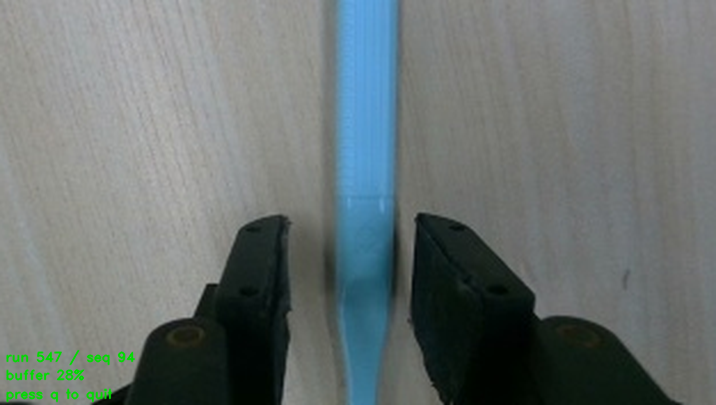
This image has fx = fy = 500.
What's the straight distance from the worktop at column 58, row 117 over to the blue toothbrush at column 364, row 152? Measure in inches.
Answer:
Somewhere around 2.8 in.
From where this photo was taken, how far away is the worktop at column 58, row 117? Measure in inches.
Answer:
Somewhere near 4.3 in.
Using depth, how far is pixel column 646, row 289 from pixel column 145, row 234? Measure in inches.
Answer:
~4.7 in
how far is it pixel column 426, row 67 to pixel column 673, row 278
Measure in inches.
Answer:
I'd say 3.0 in.
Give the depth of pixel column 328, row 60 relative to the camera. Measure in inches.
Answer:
That's 4.4 in.
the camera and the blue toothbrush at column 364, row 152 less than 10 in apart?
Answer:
yes
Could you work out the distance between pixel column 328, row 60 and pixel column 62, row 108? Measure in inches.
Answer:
They're about 2.4 in apart.
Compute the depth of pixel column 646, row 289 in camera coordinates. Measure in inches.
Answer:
Estimated at 4.9 in.
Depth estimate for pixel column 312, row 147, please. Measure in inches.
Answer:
About 4.5 in.
